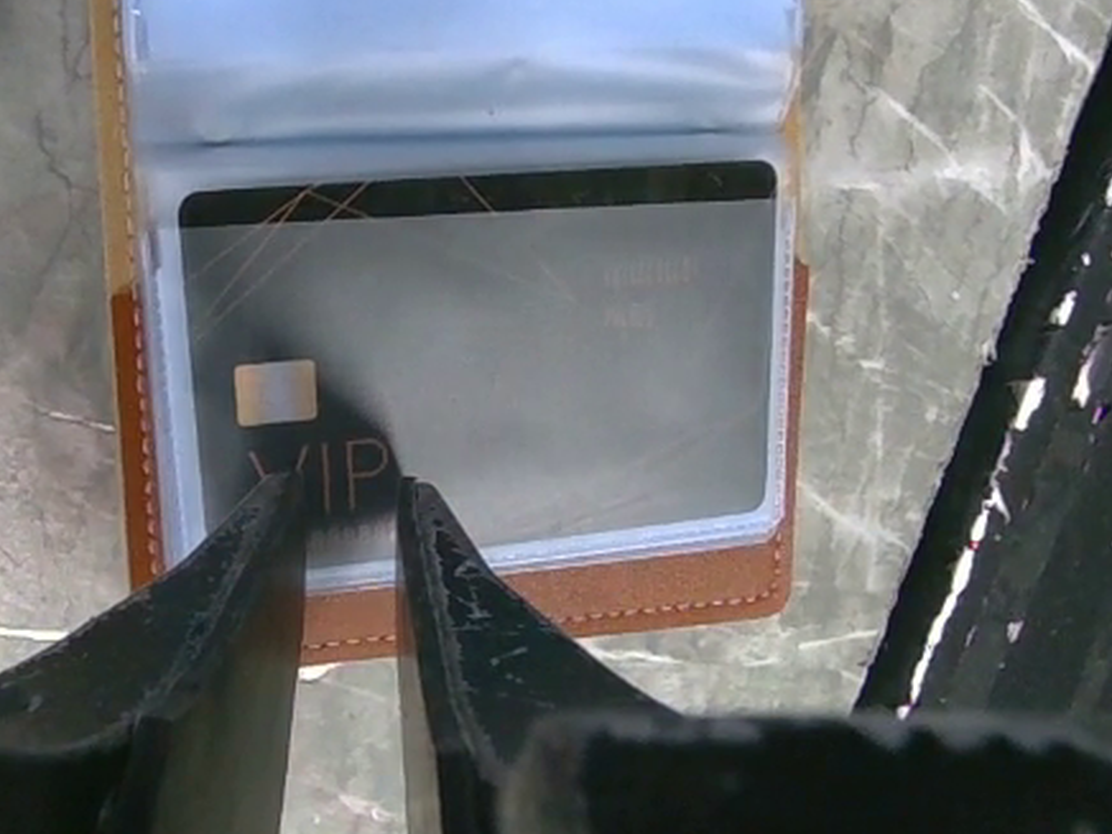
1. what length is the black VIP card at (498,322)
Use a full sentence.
End to end, the black VIP card at (498,322) spans about 8.6 centimeters.
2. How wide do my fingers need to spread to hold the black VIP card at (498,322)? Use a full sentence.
The span of the black VIP card at (498,322) from edge to edge is 5.3 centimeters.
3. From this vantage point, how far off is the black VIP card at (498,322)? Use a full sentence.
The camera's distance to the black VIP card at (498,322) comes out to 15.5 centimeters.
